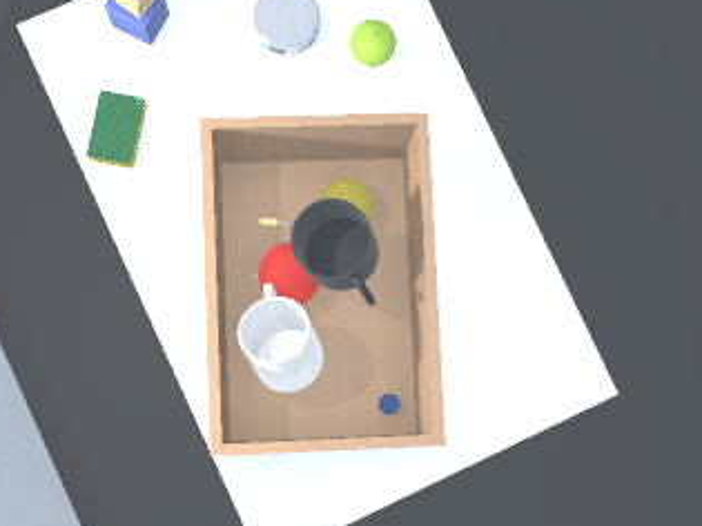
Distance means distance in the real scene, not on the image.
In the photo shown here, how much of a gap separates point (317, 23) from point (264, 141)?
7.86 inches

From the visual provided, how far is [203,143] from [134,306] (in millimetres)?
1000

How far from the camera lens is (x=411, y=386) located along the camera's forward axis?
4.616 ft

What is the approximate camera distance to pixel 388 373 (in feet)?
4.62

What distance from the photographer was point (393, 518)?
2.17 metres

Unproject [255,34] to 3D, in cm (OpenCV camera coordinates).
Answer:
(-12.4, -29.6, 146.5)

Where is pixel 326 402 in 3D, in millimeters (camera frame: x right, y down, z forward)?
(-31, 175, 1398)

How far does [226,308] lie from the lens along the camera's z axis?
1.41 m

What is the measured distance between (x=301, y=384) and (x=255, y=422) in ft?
0.38

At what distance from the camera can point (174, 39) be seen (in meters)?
1.46

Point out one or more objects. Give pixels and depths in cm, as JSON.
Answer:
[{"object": "can", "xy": [286, 21], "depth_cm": 143.4}, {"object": "mug", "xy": [277, 339], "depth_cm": 135.3}, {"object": "sponge", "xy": [117, 130], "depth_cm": 140.7}]

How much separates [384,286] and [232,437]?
0.886 ft

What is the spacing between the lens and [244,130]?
128.3 cm

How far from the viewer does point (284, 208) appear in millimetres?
1431

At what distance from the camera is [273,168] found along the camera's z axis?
4.718ft
